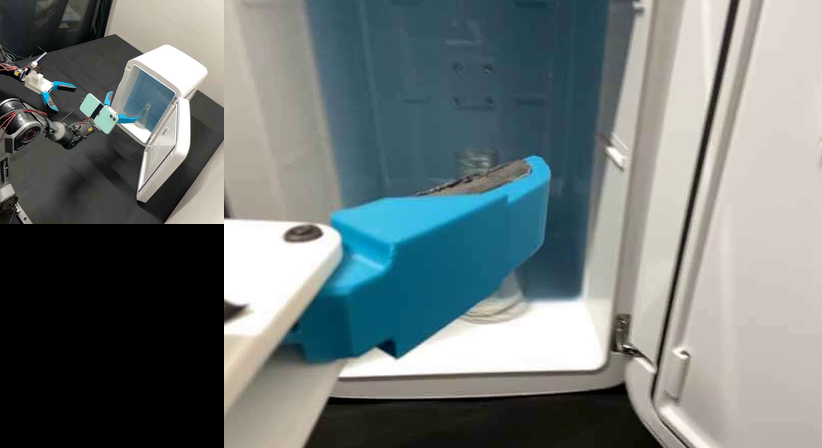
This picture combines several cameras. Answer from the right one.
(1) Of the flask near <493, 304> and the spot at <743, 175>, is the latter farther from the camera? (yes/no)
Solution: No.
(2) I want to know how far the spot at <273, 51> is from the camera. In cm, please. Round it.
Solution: Approximately 26 centimeters.
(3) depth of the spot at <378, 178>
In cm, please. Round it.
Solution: Approximately 45 centimeters.
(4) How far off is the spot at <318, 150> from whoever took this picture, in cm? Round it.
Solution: Approximately 32 centimeters.
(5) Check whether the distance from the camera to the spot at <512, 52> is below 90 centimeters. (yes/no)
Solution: Yes.
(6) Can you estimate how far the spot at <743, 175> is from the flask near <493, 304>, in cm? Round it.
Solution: Approximately 25 centimeters.
